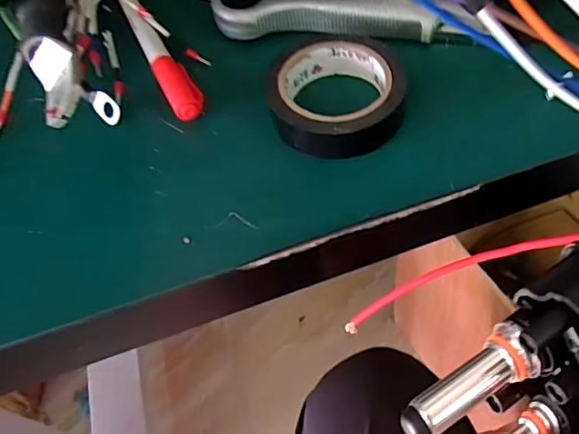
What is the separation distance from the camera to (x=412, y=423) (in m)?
0.15

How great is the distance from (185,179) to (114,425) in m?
0.71

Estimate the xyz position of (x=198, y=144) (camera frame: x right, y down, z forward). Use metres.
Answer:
(-0.041, -0.034, 0.257)

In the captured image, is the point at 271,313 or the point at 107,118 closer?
the point at 107,118

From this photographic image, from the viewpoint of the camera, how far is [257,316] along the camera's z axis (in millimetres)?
1102

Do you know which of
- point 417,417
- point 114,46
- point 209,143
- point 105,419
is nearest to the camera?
point 417,417

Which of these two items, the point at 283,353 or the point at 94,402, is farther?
the point at 283,353

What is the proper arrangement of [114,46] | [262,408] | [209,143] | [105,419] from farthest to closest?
[262,408] → [105,419] → [114,46] → [209,143]

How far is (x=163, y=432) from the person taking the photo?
1.00m

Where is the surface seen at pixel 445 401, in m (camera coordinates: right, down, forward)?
(0.046, 0.054, 0.151)

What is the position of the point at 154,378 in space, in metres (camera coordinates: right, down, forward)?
(-0.244, 0.300, 1.044)

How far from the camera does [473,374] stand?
6.05 inches

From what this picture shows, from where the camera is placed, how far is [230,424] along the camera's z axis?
1018mm

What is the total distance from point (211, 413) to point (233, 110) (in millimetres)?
878

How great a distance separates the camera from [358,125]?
22.8cm

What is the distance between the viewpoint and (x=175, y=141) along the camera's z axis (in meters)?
0.26

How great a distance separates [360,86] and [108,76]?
0.12m

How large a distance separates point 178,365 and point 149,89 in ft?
2.87

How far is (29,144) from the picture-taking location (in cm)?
27.3

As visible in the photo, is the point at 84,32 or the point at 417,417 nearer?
the point at 417,417

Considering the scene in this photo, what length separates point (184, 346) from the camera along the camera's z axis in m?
1.08

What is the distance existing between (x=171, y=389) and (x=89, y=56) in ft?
2.92

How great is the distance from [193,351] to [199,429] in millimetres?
144
